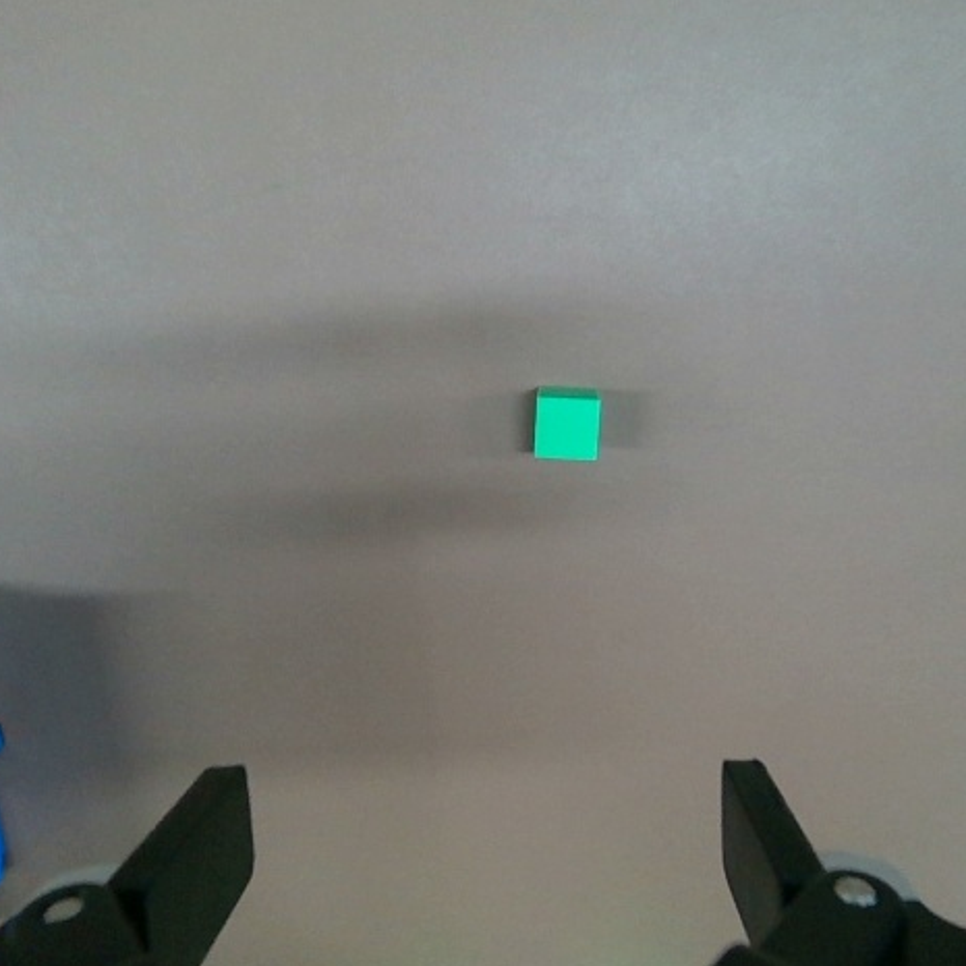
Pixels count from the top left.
**Question:** The distance from the gripper fingertips to the green cube at pixel (x=564, y=409) is what (meters)?
**Answer:** I estimate 0.305 metres.

